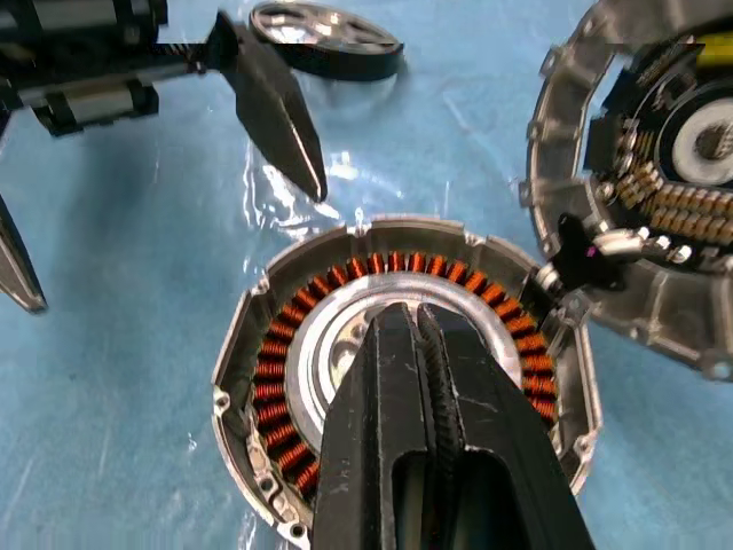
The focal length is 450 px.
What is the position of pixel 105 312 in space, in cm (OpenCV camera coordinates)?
(-8.9, 1.2, 15.7)

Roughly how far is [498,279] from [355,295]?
4.3 centimetres

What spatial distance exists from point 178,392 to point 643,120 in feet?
0.47

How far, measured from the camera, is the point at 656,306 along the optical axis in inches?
3.91

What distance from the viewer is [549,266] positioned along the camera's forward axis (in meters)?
0.12

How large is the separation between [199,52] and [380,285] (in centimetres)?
10.5

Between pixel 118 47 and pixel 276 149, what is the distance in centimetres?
5.9

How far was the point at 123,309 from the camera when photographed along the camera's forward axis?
157mm

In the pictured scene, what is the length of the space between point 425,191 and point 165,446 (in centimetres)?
13.1

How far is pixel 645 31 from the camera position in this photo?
99mm

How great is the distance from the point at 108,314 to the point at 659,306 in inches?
6.44

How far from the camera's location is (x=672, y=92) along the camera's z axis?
0.10m

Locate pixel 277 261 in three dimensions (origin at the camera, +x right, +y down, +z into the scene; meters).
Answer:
(-0.024, -0.004, 0.130)

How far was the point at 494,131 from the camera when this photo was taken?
0.21 meters

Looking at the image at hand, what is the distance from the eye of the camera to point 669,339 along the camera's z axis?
97 mm

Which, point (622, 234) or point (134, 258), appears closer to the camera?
point (622, 234)

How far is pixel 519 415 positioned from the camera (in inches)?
2.55

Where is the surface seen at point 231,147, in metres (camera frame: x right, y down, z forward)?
(-0.060, -0.060, 0.209)

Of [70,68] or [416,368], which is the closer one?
[416,368]

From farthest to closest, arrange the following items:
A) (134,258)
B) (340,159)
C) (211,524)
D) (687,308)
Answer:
(340,159)
(134,258)
(211,524)
(687,308)

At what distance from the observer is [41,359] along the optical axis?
0.15m

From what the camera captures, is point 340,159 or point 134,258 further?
point 340,159

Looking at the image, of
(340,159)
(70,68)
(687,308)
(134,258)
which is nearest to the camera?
(687,308)
